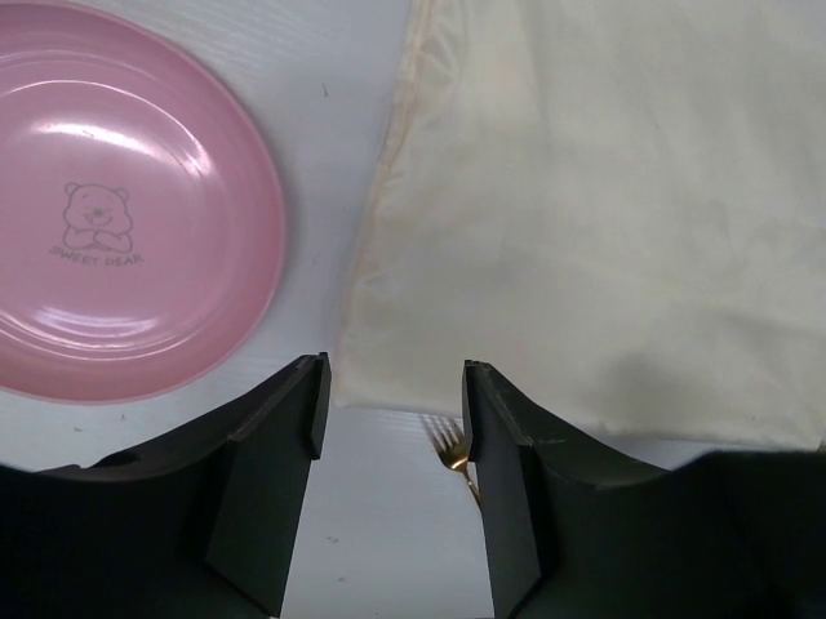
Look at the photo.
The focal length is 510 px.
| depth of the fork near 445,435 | 0.375 m |
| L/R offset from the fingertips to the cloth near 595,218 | 0.130 m right |
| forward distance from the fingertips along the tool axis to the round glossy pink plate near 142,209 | 0.137 m |
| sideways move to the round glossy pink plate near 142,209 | 0.144 m left |
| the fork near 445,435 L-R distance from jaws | 0.030 m right |
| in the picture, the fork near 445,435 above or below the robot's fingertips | below |
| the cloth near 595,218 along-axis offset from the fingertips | 0.191 m |
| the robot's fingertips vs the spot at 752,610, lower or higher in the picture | higher |
